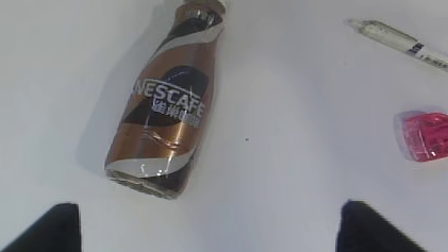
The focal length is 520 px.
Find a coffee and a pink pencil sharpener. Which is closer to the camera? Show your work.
Coffee: pixel (171, 98), depth ≈ 35.0 cm
Pink pencil sharpener: pixel (431, 135), depth ≈ 41.8 cm
Depths: 35.0 < 41.8
Closer: coffee
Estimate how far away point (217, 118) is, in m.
0.412
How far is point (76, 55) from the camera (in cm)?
40.6
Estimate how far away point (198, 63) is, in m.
0.366
